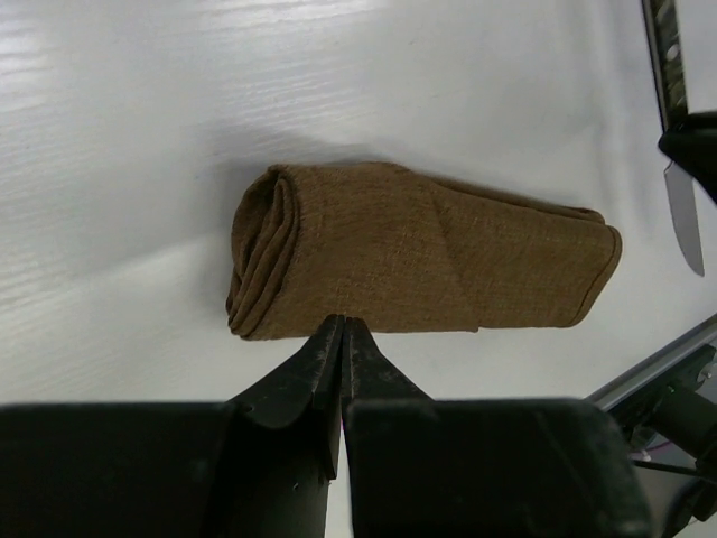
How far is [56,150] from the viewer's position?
0.145 metres

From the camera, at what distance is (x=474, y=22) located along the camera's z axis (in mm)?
200

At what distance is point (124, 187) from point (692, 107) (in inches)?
14.44

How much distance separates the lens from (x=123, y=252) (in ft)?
0.555

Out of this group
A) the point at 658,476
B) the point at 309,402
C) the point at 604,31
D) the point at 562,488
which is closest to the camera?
the point at 562,488

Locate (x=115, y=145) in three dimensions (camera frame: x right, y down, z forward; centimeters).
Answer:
(-8.7, -4.6, 15.3)

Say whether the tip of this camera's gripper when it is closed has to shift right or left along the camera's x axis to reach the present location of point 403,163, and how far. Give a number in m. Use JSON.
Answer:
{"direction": "right", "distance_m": 0.026}

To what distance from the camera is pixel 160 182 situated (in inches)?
6.50

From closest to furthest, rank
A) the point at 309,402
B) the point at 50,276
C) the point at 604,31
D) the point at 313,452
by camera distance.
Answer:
the point at 313,452 → the point at 309,402 → the point at 50,276 → the point at 604,31

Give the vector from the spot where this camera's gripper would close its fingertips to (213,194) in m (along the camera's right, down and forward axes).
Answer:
(-0.054, -0.049, 0.027)

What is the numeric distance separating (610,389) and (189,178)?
0.462 m

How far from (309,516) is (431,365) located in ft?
0.744

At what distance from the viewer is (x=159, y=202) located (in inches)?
6.61

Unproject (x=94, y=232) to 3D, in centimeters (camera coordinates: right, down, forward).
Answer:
(-9.9, -1.6, 16.1)

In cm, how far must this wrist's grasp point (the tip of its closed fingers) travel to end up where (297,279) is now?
3.1

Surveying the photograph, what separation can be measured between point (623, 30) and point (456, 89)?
0.120 meters

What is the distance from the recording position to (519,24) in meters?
0.212

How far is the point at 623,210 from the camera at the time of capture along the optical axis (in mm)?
324

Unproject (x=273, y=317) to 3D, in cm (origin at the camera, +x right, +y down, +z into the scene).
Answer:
(-3.6, 1.7, 17.8)

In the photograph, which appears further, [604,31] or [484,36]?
[604,31]

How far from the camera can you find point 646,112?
0.288 metres

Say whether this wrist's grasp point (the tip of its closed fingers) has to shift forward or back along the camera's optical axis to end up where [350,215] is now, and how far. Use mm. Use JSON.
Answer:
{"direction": "forward", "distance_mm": 21}

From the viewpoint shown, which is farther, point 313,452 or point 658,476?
point 658,476

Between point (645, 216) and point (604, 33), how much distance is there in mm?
162

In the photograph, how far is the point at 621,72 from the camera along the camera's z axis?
0.260 m

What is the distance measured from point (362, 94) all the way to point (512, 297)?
15.0cm

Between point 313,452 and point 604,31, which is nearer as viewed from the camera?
point 313,452
